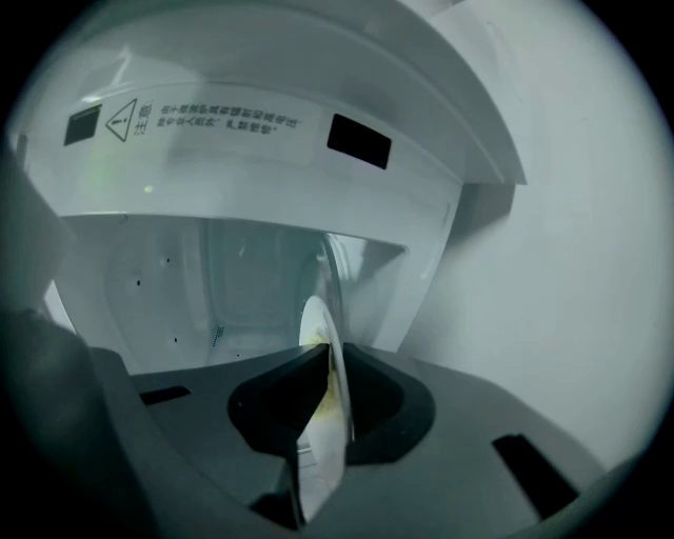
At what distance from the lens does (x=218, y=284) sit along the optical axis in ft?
0.910

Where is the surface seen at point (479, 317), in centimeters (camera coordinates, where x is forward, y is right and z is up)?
(6.7, 7.7, -2.7)

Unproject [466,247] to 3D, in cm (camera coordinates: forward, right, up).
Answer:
(7.8, 7.5, 1.2)

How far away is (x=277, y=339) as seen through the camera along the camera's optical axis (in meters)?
0.333

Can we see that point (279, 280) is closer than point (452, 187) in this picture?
No

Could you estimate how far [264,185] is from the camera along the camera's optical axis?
0.134 feet

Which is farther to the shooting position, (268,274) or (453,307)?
(268,274)

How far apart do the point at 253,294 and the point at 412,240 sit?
0.323 metres

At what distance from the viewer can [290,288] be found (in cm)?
31.3

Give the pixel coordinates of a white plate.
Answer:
[317, 337]

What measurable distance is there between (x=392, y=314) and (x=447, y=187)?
74mm

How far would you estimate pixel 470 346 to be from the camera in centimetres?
6.9

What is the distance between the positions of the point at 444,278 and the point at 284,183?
10.1cm

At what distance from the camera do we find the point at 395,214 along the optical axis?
61mm

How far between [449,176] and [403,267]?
0.170 feet

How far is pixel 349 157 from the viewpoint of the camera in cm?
4.6

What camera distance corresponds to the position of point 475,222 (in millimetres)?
72
